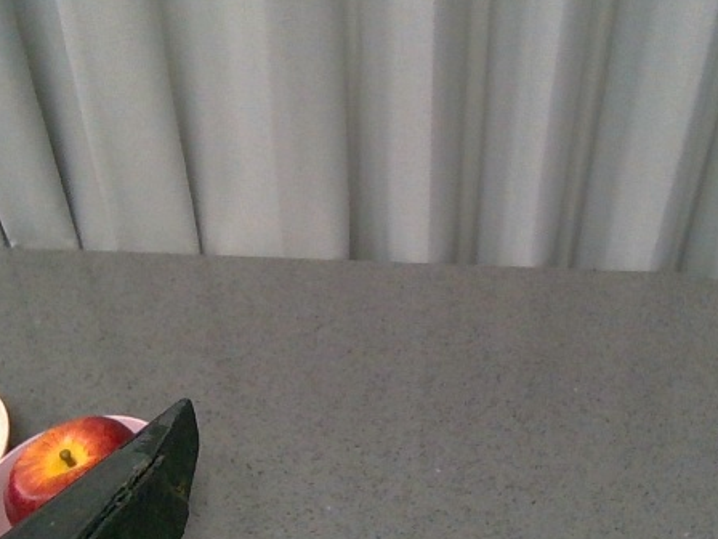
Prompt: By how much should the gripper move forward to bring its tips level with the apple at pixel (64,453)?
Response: 197 mm along the approach axis.

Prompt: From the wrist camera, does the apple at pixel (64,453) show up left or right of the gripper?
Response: Left!

